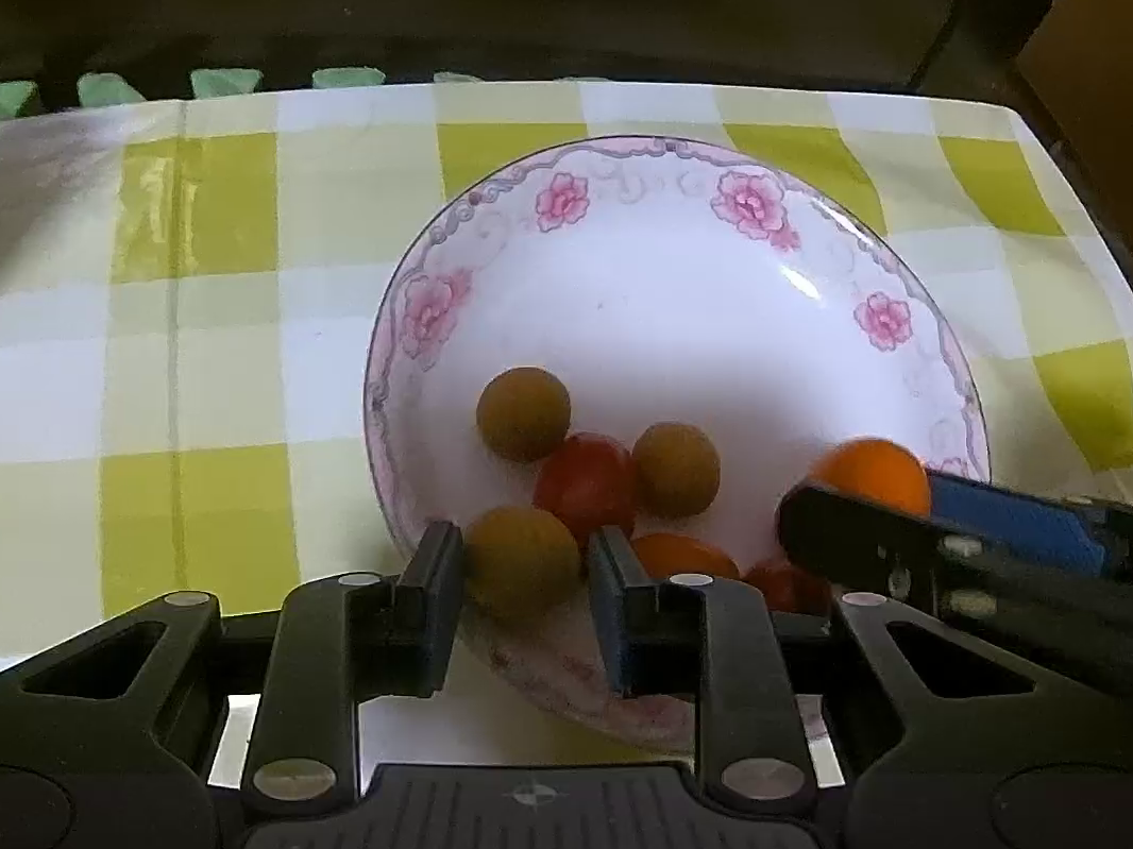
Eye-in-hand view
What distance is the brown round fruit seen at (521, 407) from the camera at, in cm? Roughly 20.2 centimetres from the viewpoint.
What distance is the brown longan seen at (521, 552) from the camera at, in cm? Roughly 17.1 centimetres from the viewpoint.
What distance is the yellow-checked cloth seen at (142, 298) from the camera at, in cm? Roughly 22.2 centimetres from the viewpoint.
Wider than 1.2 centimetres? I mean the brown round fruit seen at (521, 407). Yes
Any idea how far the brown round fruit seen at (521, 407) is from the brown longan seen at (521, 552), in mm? I get 43 millimetres.
